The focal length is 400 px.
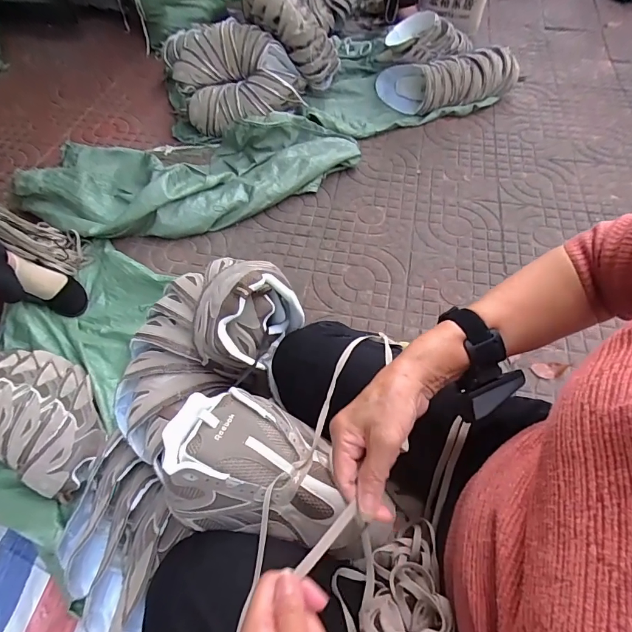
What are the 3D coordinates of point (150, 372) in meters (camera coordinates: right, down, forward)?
(-0.238, 0.082, 0.576)

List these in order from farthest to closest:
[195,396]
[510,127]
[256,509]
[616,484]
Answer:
[510,127], [195,396], [256,509], [616,484]

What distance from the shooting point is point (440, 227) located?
115.2 centimetres

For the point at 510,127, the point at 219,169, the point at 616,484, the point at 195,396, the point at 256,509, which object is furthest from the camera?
the point at 510,127

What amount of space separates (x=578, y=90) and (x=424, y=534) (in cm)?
176.2

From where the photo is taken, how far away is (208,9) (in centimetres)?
149.6

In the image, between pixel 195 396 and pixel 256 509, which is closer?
pixel 256 509

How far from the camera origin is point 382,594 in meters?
0.370

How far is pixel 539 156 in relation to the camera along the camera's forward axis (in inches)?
52.02

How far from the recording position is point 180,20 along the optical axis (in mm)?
1508

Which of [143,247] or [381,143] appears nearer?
[143,247]

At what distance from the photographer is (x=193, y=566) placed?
0.413m

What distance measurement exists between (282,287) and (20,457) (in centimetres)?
52.5

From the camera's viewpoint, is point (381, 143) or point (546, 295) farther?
point (381, 143)

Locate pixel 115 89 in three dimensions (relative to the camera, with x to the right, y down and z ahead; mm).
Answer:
(-709, -804, 1420)

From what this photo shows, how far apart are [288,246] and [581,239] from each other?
81.3 centimetres

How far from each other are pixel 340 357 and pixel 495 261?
2.456ft

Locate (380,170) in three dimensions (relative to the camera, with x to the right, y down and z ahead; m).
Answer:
(0.209, -0.471, 1.297)

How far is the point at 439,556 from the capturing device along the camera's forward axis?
0.424 m

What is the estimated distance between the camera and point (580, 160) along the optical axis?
1.295 meters

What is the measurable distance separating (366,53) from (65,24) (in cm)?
111.9

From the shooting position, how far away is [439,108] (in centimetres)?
142.3

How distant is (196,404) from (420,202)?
96.9 cm
